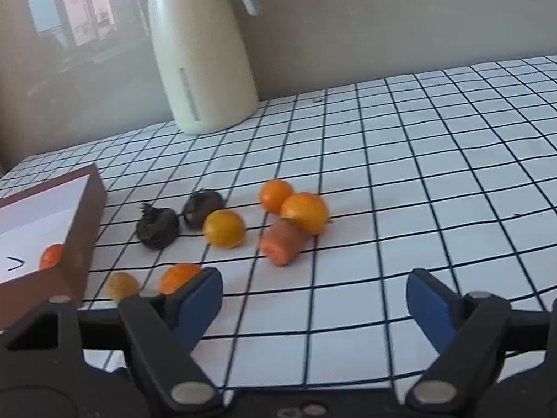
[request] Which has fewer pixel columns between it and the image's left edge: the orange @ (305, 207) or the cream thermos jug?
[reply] the cream thermos jug
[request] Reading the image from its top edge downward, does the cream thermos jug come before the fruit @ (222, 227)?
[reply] yes
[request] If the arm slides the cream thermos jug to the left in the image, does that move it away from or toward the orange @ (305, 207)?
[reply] away from
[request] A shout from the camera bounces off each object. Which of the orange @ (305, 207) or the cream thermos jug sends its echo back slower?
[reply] the cream thermos jug
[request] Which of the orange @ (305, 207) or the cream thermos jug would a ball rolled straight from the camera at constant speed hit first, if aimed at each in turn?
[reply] the orange
